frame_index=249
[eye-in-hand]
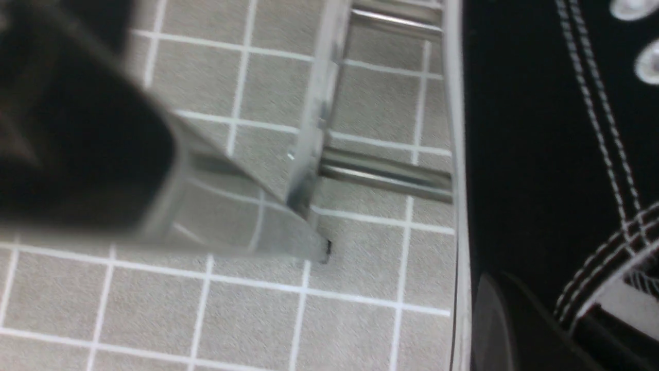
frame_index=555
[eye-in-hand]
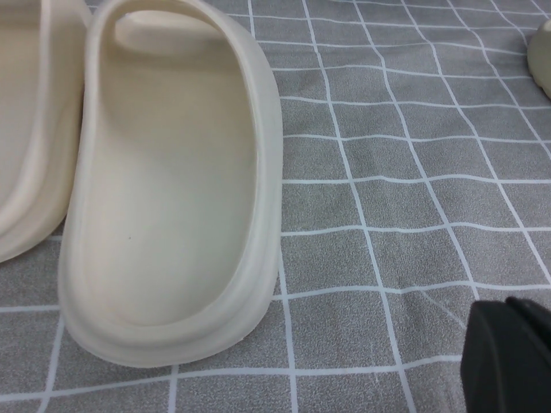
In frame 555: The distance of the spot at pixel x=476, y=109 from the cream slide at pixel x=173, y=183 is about 9 inches.
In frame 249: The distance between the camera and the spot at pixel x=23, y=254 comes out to 9 inches.
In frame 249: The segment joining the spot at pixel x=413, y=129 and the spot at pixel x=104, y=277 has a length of 7 inches.
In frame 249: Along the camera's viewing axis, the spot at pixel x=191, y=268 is 9 inches out.
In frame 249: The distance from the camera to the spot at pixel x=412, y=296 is 9 inches.
